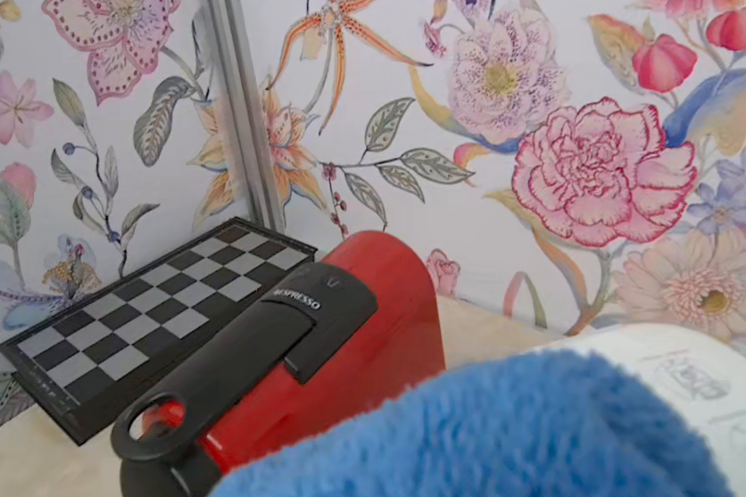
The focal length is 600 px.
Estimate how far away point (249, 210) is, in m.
0.843
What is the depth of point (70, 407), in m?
0.542
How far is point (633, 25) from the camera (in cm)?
46.1
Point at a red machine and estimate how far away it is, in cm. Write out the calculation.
Position in the image: (333, 343)
Endpoints: (122, 487), (429, 277)
Size in pixels = √((429 − 122)² + (487 − 277)²) = 372 px
Physical size ≈ 20.6 cm
Distance = focal length × physical size / size in pixels = 600 × 20.6 / 372 = 33.2 cm
